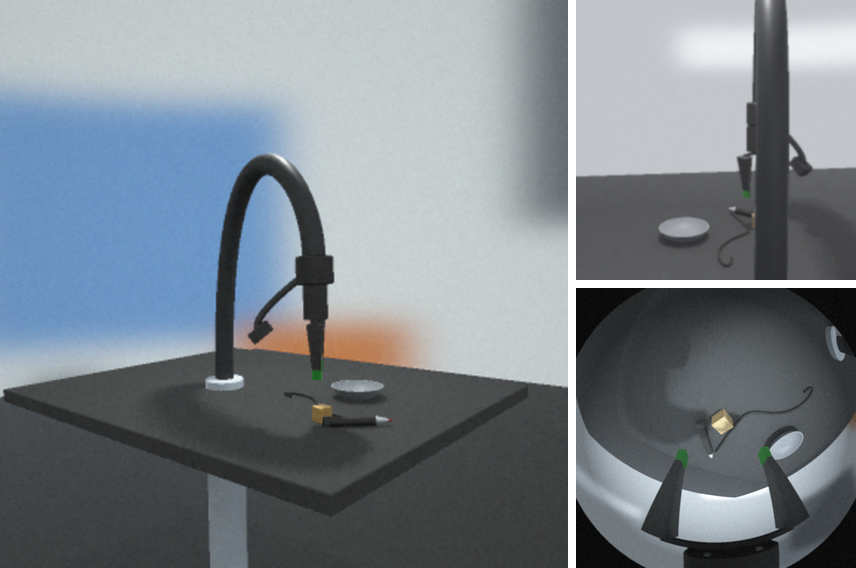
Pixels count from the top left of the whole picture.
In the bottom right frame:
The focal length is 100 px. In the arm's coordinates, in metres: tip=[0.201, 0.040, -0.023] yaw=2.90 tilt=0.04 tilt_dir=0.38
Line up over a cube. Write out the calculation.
Cube: at (722, 421)
Where the gripper would land: (722, 423)
Offset right in the picture: about -0.001 m
Offset up in the picture: about 0.004 m
Picture right, in the arm's axes = (cos(yaw), sin(yaw)) = (cos(2.90), sin(2.90)) = (-0.971, 0.239)
Picture up, in the arm's axes = (-sin(yaw), cos(yaw)) = (-0.239, -0.971)
Move = offset right * picture right + offset up * picture up = -0.001 * (-0.971, 0.239) + 0.004 * (-0.239, -0.971) = (0.000, -0.004) m
Goal = tip + move = (0.201, 0.040) + (0.000, -0.004) = (0.201, 0.036) m
Length of the move = sqrt(0.000^2 + (-0.004)^2) = 0.004 m
Lined up already (within 0.02 m)? 0.004 < 0.02, so yes
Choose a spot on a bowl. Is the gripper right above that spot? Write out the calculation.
Bowl: at (786, 444)
Where the gripper would land: (722, 423)
Offset right in the picture: about 0.193 m
Offset up in the picture: about -0.089 m
Picture right, in the arm's axes = (cos(yaw), sin(yaw)) = (cos(2.90), sin(2.90)) = (-0.971, 0.239)
Picture up, in the arm's axes = (-sin(yaw), cos(yaw)) = (-0.239, -0.971)
Move = offset right * picture right + offset up * picture up = 0.193 * (-0.971, 0.239) + (-0.089) * (-0.239, -0.971) = (-0.166, 0.133) m
Goal = tip + move = (0.201, 0.040) + (-0.166, 0.133) = (0.035, 0.173) m
Length of the move = sqrt((-0.166)^2 + 0.133^2) = 0.213 m
Lined up (within 0.02 m)? 0.213 >= 0.02, so no
